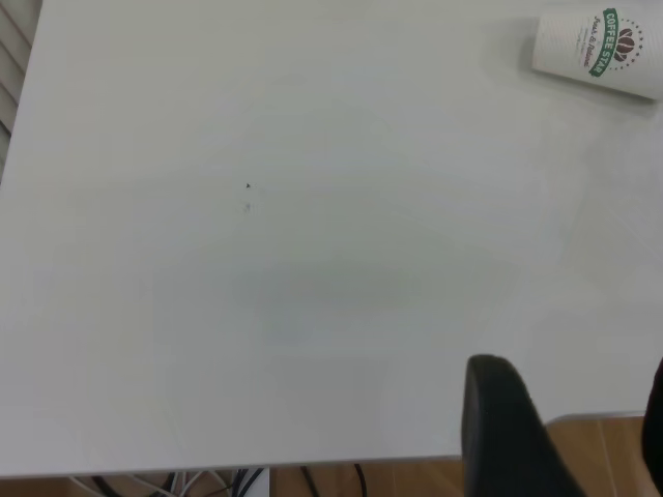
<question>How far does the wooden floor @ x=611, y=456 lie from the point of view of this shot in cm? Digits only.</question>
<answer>101.9</answer>
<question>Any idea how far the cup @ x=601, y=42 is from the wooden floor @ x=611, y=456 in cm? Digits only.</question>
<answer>72.4</answer>
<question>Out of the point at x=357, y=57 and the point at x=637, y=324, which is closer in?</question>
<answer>point at x=637, y=324</answer>
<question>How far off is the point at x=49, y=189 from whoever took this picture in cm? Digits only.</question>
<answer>55.6</answer>
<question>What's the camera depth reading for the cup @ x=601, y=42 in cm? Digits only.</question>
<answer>54.0</answer>
